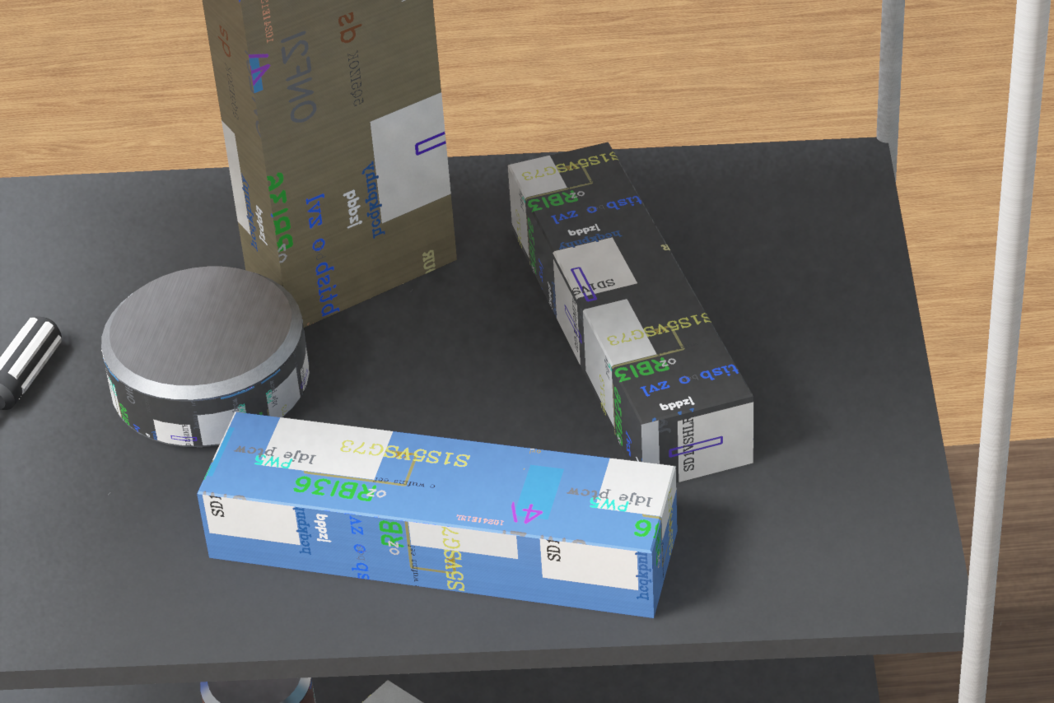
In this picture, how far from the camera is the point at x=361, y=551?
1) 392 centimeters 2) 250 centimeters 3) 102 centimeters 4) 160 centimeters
3)
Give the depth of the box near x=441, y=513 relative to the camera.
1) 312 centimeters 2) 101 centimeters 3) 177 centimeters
2)
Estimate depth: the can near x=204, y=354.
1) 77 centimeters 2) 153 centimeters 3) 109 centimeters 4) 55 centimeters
3)
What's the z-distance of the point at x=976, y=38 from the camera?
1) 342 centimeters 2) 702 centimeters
1)
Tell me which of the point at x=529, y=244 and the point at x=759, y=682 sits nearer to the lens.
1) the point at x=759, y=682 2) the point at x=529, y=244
2)
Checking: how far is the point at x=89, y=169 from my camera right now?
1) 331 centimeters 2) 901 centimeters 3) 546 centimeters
1)
